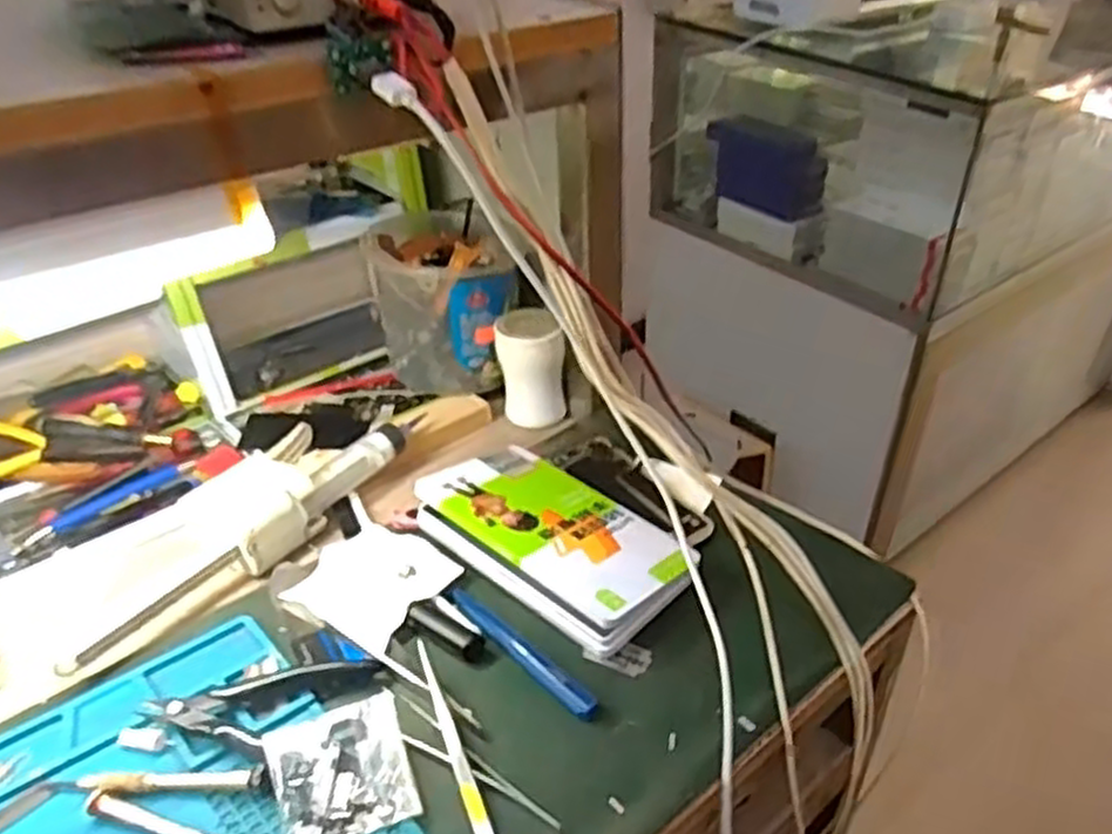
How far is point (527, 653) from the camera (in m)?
0.509
